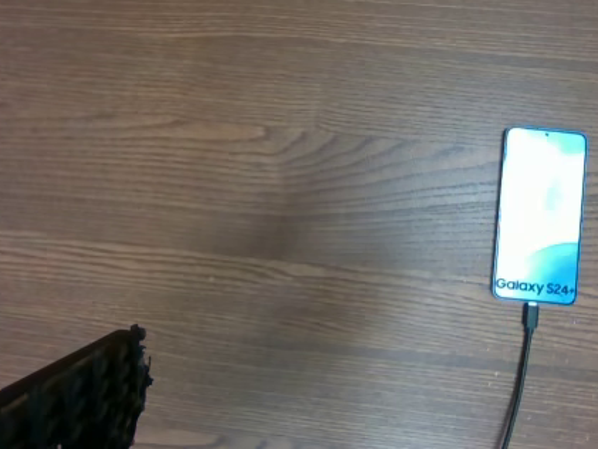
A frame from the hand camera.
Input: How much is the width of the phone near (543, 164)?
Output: 7.5 cm
